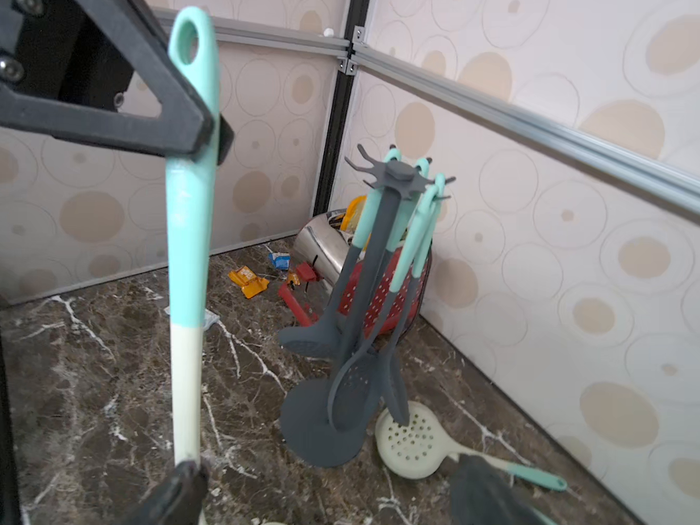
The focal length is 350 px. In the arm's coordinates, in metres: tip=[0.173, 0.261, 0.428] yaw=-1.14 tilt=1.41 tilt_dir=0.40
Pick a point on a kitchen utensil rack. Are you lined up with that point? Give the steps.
Kitchen utensil rack: at (378, 223)
Spot straight below the gripper: below the image
Gap right in the image ≈ 0.057 m
Gap up in the image ≈ 0.258 m
Image right, in the arm's axes = (cos(yaw), sin(yaw)) = (cos(-1.14), sin(-1.14)) = (0.418, -0.909)
Image up, in the arm's axes = (-sin(yaw), cos(yaw)) = (0.909, 0.418)
Move = gap right × image right + gap up × image up = 0.057 × (0.418, -0.909) + 0.258 × (0.909, 0.418) = (0.258, 0.056) m
Goal = tip + move = (0.173, 0.261) + (0.258, 0.056) = (0.431, 0.317) m
Distance to move = √(0.258² + 0.056²) = 0.264 m
Lined up (within 0.02 m)? 0.264 ≥ 0.02, so no
